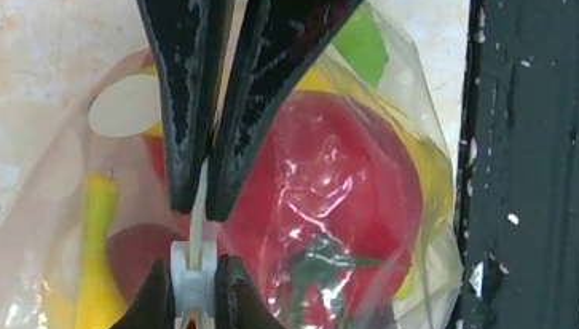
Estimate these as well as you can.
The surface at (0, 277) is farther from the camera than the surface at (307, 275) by 158 millimeters.
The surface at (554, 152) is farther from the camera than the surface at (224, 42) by 252 millimeters.
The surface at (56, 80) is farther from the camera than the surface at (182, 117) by 256 millimeters.
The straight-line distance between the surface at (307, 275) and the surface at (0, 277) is 234 millimeters.
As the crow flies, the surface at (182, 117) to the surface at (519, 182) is 281 millimeters.
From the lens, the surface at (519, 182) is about 365 millimeters away.
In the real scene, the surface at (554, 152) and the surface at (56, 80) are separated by 265 millimeters, point to point.
